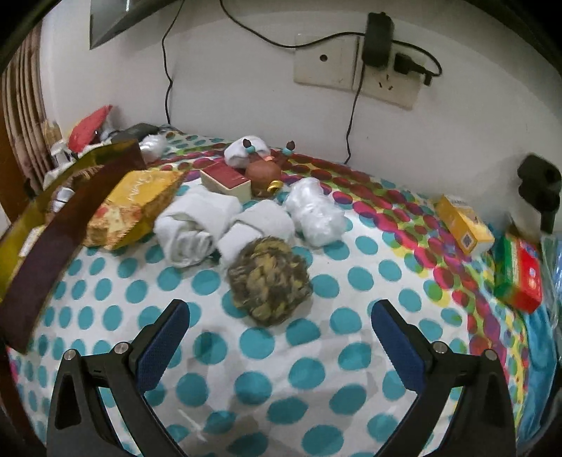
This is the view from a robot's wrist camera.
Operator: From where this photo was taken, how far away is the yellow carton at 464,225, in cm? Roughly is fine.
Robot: It's 19 centimeters away.
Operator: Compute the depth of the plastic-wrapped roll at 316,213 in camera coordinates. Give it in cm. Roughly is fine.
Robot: Its depth is about 18 centimeters.
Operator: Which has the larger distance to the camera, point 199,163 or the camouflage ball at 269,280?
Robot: Point 199,163 is deeper.
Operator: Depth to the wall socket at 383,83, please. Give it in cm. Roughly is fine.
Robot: 20 centimeters or so.
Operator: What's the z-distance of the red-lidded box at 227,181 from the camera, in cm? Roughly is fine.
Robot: That's 22 centimeters.
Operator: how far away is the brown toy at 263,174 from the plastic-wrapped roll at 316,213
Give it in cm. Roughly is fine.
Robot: The distance is about 8 centimeters.
